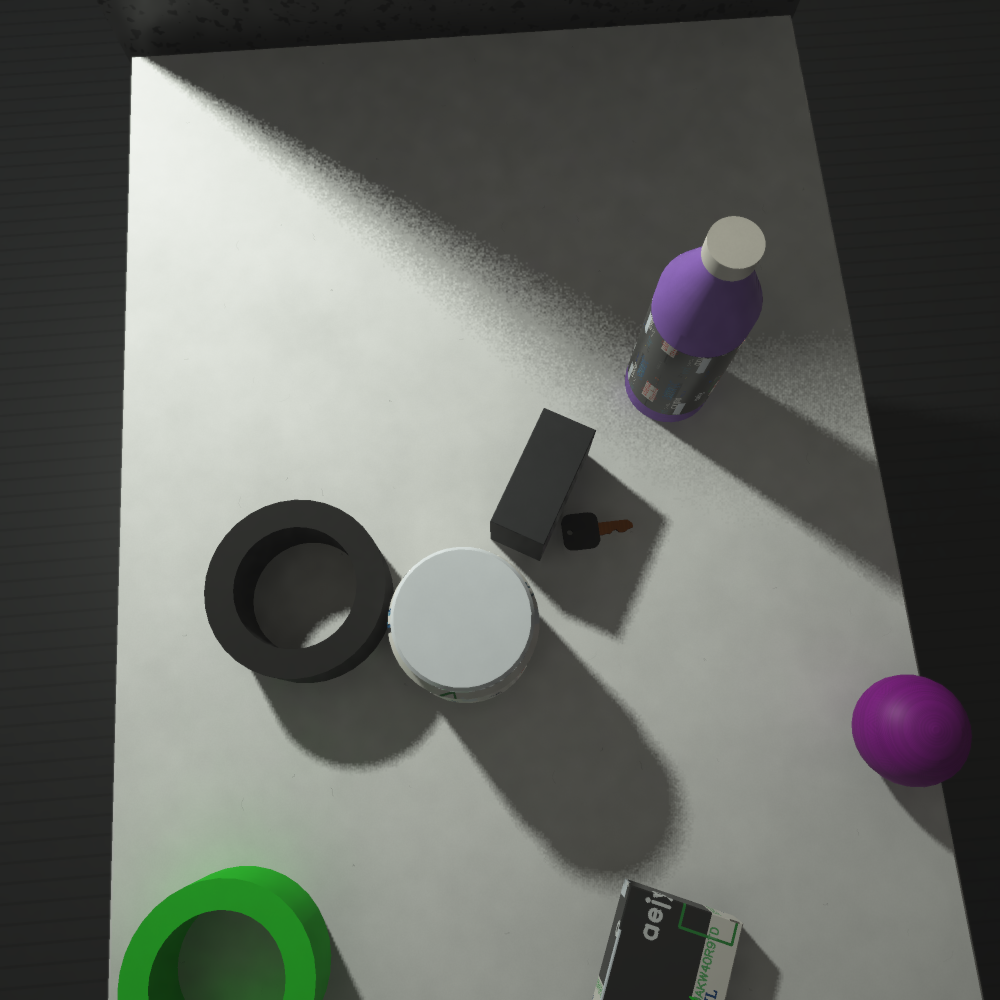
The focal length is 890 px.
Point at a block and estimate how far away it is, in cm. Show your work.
Position in the image: (541, 484)
Endpoints: (511, 548), (570, 419)
Apparent span = sqrt((570 - 511)^2 + (548 - 419)^2) = 142 px
Actual span ≈ 9.2 cm
Depth = focal length * actual span / apparent span = 890 * 9.2 / 142 = 57.7 cm
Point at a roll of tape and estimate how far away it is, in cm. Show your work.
Position in the image: (247, 567)
Endpoints: (281, 679), (316, 501)
Apparent span = sqrt((316 - 281)^2 + (679 - 501)^2) = 181 px
Actual span ≈ 11.2 cm
Depth = focal length * actual span / apparent span = 890 * 11.2 / 181 = 55.1 cm
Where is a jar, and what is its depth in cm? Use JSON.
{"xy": [463, 624], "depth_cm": 49.9}
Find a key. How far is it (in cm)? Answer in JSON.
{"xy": [588, 530], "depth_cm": 60.6}
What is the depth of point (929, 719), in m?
0.515
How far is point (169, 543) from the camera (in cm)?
60.6
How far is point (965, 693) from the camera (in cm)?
134.6
